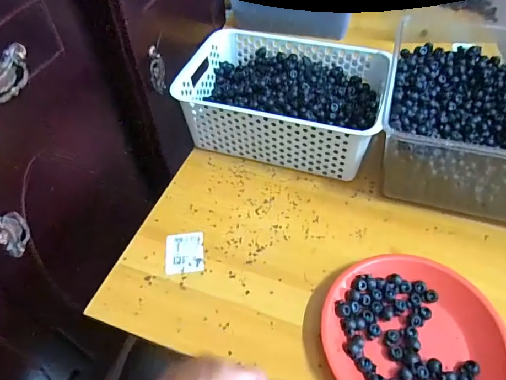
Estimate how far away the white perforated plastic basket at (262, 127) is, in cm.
64.7
